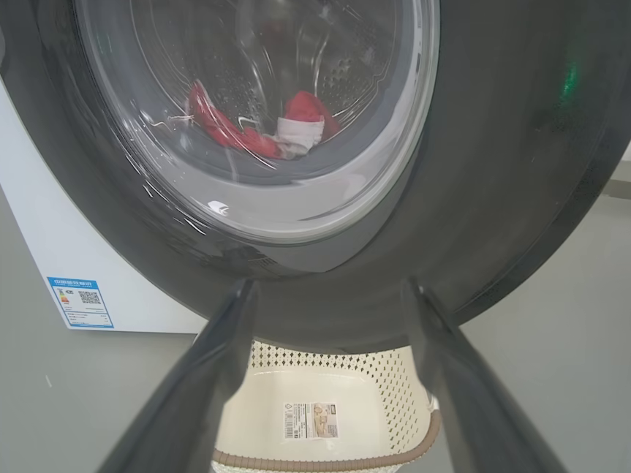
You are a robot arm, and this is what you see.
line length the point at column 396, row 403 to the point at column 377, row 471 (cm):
14
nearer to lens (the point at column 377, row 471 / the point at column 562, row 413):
point at column 377, row 471
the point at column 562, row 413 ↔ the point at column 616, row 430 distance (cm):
9
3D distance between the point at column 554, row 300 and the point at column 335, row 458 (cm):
63
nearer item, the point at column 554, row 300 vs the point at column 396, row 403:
point at column 396, row 403
